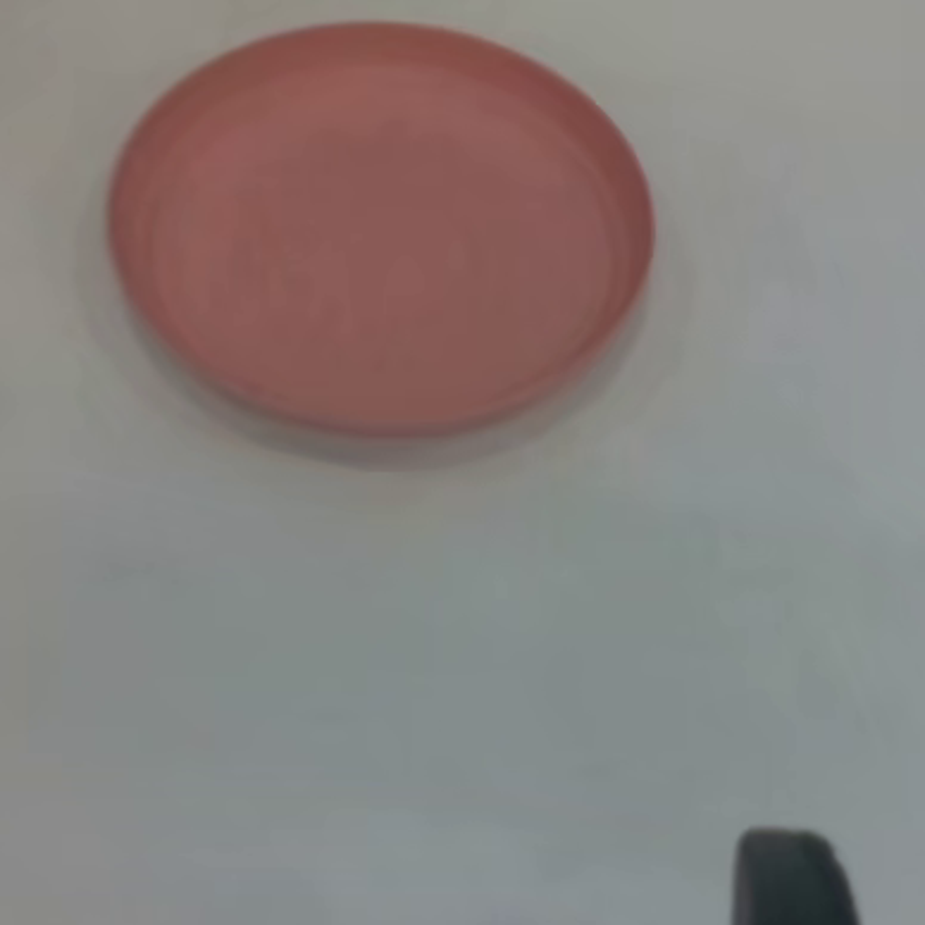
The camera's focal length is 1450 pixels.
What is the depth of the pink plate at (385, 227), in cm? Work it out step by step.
True size: about 20.5 cm
Opposite edges: (110, 230), (652, 230)
Size in the image = 652 - 110 = 542 px
Distance from the camera = focal length * true size / size in the image = 1450 * 20.5 / 542 = 54.8 cm
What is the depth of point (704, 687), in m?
0.48
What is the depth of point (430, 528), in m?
0.50
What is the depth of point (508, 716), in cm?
46.8
